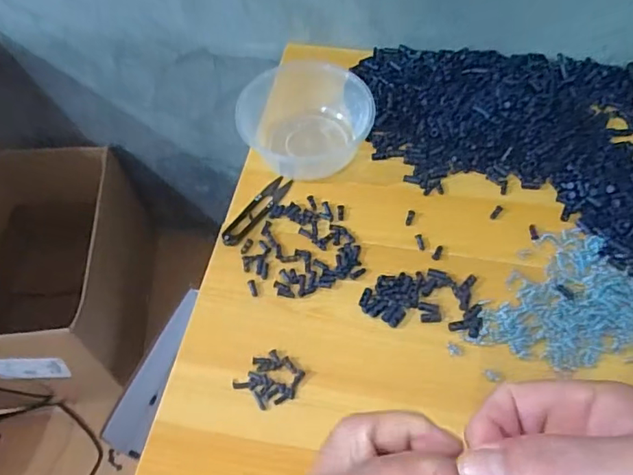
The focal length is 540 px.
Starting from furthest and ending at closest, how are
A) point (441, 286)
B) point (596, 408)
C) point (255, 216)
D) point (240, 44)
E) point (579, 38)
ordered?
point (240, 44), point (579, 38), point (255, 216), point (441, 286), point (596, 408)

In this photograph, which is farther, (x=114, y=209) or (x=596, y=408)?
(x=114, y=209)

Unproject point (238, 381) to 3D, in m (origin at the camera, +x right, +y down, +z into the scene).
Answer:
(-0.068, 0.125, 0.470)

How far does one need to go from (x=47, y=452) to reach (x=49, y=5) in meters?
0.728

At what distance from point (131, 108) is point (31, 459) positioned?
24.80 inches

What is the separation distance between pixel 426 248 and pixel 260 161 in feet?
0.687

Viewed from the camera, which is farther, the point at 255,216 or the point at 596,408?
the point at 255,216

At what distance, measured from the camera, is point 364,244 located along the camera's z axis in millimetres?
536

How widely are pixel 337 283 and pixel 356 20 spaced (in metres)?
0.349

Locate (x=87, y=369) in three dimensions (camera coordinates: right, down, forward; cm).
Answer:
(-37.0, 21.3, 87.8)

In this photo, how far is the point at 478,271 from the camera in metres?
0.510

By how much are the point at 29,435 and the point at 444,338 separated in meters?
0.830

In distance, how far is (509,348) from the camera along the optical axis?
0.467 m

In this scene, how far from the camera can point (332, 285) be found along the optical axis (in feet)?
1.685

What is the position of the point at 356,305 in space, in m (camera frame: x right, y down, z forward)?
(0.037, 0.063, 0.501)

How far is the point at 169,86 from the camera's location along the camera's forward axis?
2.762 ft

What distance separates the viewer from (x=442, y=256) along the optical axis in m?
0.523

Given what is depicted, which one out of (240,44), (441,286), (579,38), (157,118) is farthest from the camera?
(157,118)

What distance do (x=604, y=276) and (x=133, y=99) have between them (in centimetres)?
72.4

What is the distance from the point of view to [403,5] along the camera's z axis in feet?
2.101

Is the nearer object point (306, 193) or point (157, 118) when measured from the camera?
point (306, 193)

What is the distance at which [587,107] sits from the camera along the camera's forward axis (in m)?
0.615

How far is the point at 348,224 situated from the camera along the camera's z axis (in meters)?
0.550
